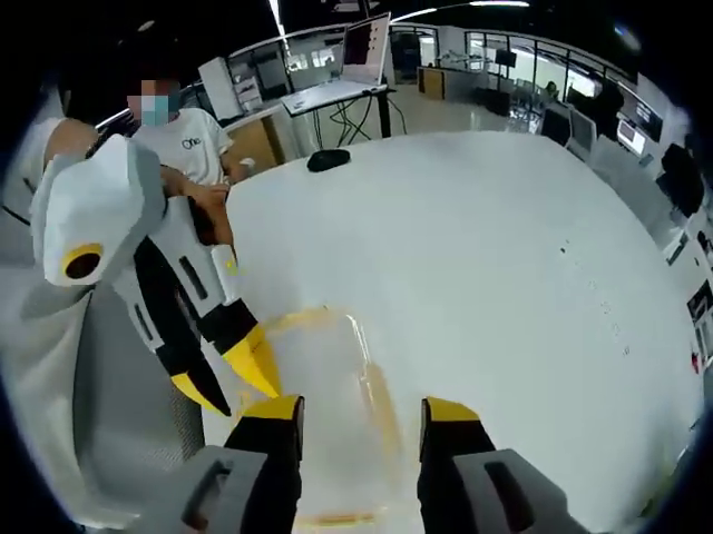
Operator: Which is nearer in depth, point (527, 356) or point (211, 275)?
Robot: point (211, 275)
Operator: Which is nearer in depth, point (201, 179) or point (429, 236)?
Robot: point (429, 236)
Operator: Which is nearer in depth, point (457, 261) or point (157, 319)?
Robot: point (157, 319)
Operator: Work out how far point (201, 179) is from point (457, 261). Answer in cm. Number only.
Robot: 85.6
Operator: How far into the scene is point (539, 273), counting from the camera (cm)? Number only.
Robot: 26.7
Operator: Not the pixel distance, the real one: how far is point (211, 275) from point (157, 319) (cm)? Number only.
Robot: 6.4
